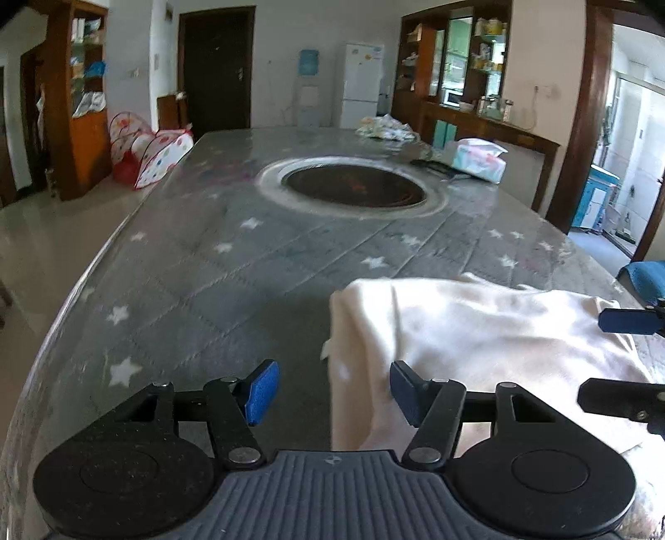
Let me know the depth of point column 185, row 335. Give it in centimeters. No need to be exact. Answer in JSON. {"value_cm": 20}
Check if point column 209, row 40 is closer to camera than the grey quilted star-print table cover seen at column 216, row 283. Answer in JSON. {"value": false}
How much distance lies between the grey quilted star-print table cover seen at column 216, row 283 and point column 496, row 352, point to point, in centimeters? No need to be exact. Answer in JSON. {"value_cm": 23}
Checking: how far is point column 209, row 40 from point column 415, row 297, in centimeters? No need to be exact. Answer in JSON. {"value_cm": 468}
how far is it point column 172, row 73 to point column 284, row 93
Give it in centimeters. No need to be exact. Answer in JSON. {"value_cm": 161}
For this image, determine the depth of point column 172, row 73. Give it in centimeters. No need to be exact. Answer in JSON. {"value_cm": 287}
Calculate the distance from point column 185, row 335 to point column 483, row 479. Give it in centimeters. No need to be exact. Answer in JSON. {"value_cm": 21}
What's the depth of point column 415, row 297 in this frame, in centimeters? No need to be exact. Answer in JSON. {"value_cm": 21}
